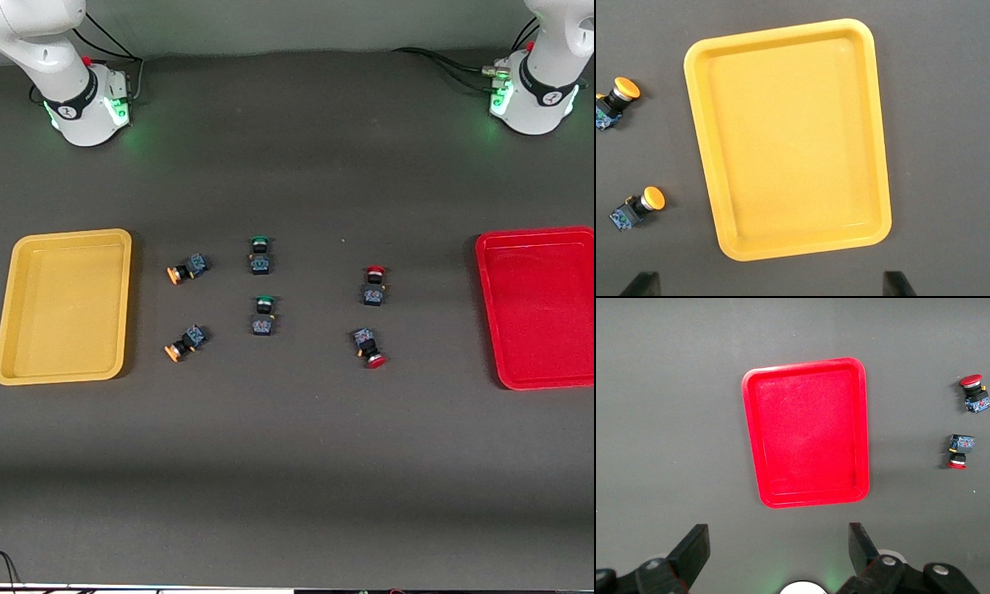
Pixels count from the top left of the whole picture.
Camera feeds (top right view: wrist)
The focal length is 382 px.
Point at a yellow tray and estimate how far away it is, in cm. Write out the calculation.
Pixel: (789, 137)
Endpoints: (775, 29), (806, 254)
Size in the image = √((806 - 775)² + (254 - 29)²) = 227 px
Actual size ≈ 33.4 cm
Depth = focal length · actual size / size in the image = 382 · 33.4 / 227 = 56.2 cm
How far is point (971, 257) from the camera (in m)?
0.608
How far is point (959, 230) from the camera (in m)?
0.599
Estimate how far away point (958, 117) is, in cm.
56.2
